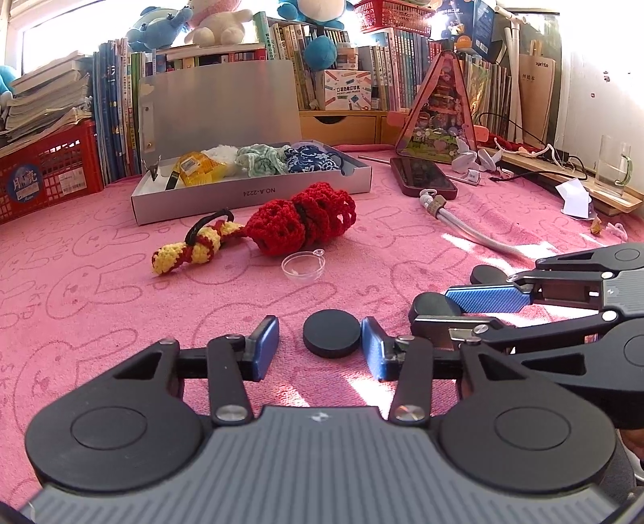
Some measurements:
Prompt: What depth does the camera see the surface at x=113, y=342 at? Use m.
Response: 0.155 m from the camera.

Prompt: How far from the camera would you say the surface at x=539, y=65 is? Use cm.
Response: Around 56.2 cm.

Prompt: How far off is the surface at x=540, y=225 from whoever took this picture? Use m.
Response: Depth: 0.327 m.

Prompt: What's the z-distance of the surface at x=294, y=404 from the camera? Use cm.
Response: Roughly 13.2 cm.

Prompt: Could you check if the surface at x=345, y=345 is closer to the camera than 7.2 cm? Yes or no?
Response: No

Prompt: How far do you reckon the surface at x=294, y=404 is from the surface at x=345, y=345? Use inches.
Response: Close to 1.7 in.

